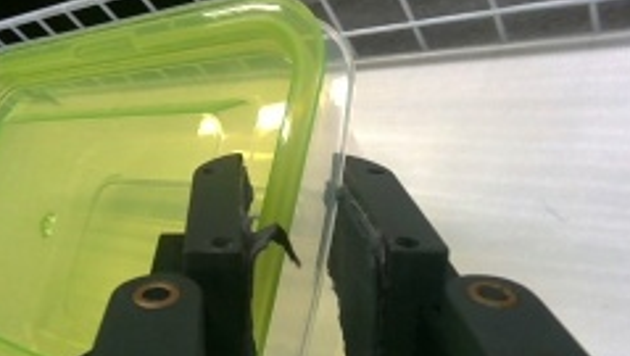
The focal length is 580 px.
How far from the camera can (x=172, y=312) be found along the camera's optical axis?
67 millimetres

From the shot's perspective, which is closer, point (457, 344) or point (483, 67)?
point (457, 344)

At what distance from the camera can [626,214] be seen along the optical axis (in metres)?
0.14

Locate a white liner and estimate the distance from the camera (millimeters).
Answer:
(604, 183), 144 millimeters

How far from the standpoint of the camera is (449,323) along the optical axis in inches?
2.76

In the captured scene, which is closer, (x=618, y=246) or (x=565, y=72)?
(x=618, y=246)

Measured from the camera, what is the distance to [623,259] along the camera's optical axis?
132 mm

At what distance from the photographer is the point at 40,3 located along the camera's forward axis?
126.4 centimetres

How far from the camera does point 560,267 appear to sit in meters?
0.14

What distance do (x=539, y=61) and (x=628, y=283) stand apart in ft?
0.23

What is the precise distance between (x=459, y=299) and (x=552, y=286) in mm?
73

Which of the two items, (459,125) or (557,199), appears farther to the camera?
(459,125)

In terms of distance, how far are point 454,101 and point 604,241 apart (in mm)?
60

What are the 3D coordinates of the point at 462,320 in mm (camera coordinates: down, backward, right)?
(16, -68, 16)

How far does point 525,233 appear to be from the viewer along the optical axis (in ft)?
0.47

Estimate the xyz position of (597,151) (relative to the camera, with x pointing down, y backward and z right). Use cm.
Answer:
(-0.7, -14.9, 6.8)

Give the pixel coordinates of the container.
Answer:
[75,212]

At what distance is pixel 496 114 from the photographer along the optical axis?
169 mm
